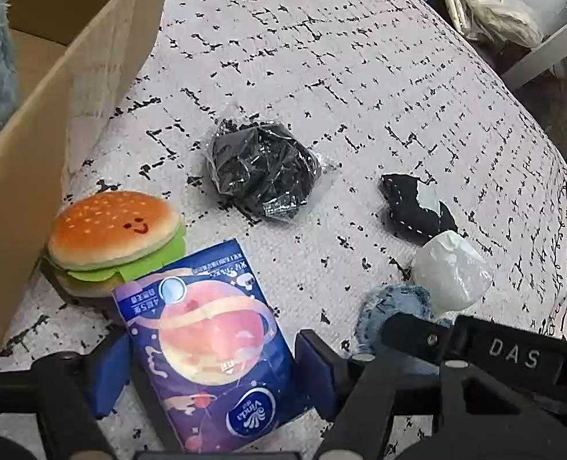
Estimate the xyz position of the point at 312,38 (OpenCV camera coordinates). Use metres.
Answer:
(0.030, -0.170, 0.352)

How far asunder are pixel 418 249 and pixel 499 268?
9.2 centimetres

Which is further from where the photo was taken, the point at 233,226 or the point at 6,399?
the point at 233,226

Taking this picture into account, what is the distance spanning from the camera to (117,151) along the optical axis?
0.689ft

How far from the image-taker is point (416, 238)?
0.917 ft

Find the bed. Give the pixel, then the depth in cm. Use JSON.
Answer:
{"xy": [335, 43], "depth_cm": 36.5}

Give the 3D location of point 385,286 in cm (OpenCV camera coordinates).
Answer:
(6.0, 3.2, 24.3)

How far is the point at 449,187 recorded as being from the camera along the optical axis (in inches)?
13.01

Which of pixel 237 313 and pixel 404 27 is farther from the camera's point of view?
pixel 404 27

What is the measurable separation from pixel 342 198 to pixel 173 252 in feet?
0.46

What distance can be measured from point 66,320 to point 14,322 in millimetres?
23

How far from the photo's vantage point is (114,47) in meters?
0.15

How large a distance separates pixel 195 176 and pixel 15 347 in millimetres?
130

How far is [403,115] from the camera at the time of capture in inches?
13.91

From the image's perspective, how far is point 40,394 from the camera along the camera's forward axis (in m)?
0.07

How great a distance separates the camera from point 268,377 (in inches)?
5.28

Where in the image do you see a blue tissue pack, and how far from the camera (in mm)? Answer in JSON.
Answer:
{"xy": [214, 345], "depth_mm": 133}

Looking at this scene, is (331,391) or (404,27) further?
(404,27)

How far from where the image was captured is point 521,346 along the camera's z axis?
5.05 inches
